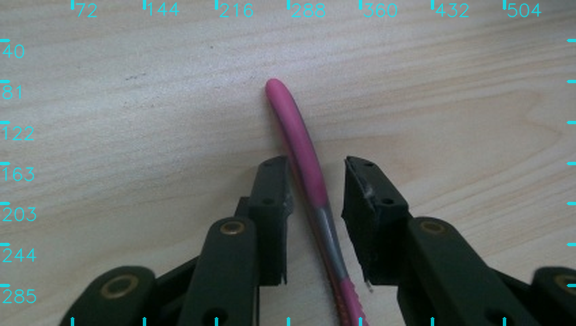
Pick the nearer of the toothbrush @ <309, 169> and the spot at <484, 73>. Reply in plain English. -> In the depth comparison of the toothbrush @ <309, 169> and the spot at <484, 73>, the closer one is the toothbrush @ <309, 169>.
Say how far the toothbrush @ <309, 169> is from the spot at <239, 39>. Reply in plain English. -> The estimated distance from the spot at <239, 39> to the toothbrush @ <309, 169> is 5.5 cm.
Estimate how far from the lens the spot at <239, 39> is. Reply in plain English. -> The range from the camera to the spot at <239, 39> is 10.7 cm.
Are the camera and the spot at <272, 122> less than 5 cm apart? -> No.
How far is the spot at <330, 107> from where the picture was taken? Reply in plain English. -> The z-distance from the camera to the spot at <330, 107> is 11.6 cm.
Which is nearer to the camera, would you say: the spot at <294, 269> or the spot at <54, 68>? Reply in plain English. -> Of the spot at <294, 269> and the spot at <54, 68>, the one in front from the camera's view is the spot at <54, 68>.
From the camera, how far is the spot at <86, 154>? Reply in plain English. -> The camera's distance to the spot at <86, 154> comes out to 10.1 cm.
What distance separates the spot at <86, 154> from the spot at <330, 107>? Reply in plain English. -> From the spot at <86, 154> to the spot at <330, 107> it is 9.0 cm.
